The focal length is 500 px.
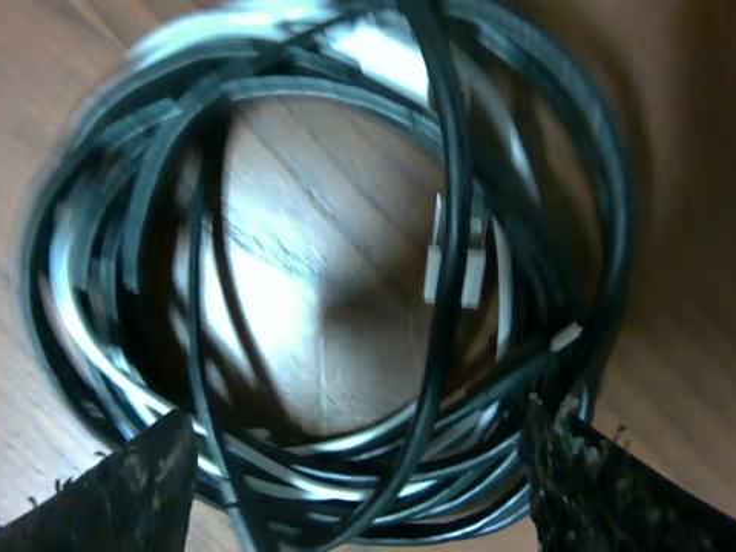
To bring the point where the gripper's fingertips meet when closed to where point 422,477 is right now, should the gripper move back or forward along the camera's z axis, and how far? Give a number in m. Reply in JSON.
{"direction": "forward", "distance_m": 0.034}

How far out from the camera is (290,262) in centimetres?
13.0

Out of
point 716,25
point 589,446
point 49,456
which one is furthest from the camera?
point 49,456

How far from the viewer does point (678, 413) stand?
0.13m

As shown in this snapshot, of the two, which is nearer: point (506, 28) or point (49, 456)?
point (506, 28)

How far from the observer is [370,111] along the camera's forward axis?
11.4 centimetres

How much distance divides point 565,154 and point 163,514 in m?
0.11

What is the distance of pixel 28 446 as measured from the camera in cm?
15.5

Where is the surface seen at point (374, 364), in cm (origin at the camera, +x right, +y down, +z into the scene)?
(0.2, 2.4, 13.4)

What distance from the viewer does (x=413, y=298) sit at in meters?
0.13

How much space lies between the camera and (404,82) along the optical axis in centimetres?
10.8

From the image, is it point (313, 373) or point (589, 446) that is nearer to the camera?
point (589, 446)

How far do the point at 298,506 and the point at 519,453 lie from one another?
0.06 meters

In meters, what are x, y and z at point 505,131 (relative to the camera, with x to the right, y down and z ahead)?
(0.031, -0.033, 0.116)

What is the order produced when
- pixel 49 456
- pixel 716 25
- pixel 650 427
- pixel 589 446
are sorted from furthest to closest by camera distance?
pixel 49 456 > pixel 650 427 > pixel 716 25 > pixel 589 446

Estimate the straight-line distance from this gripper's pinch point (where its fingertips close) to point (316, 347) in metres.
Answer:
0.04

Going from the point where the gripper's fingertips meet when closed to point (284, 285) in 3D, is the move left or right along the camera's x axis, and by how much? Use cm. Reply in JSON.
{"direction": "left", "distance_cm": 1.8}

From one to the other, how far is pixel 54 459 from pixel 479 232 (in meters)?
0.15

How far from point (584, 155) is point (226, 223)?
0.09m

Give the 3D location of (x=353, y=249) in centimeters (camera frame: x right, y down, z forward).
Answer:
(-0.4, -0.7, 12.7)

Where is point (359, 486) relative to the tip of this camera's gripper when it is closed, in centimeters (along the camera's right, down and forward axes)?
(0.2, 2.2, 3.8)

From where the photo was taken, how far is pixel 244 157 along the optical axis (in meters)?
0.12

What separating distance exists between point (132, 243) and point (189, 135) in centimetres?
3.1

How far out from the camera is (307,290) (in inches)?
5.16

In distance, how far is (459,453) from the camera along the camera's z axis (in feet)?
0.42

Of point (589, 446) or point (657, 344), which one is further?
point (657, 344)

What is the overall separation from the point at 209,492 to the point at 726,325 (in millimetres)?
138
